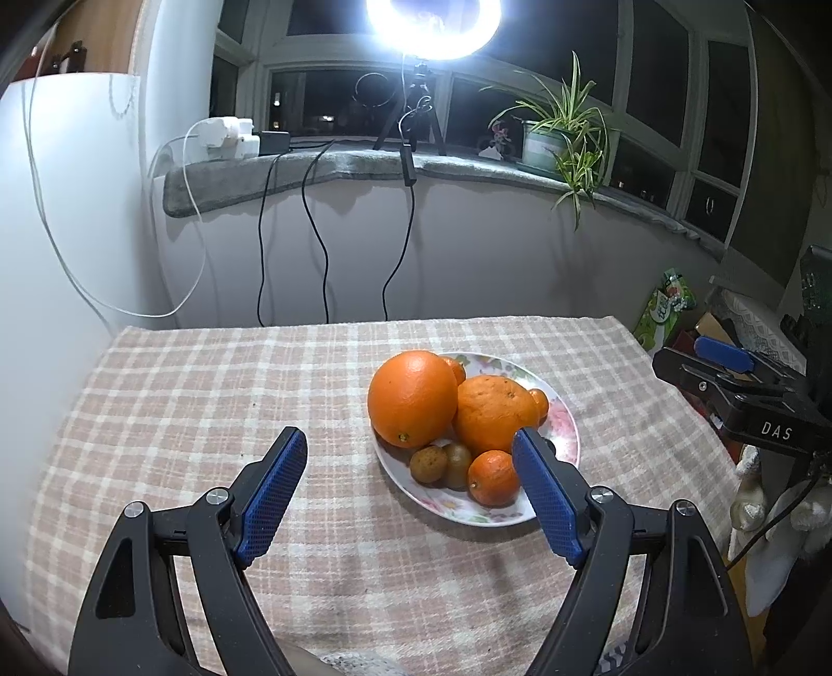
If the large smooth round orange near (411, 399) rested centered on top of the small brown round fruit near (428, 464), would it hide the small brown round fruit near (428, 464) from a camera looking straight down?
yes

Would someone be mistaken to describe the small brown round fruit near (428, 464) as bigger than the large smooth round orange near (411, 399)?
yes

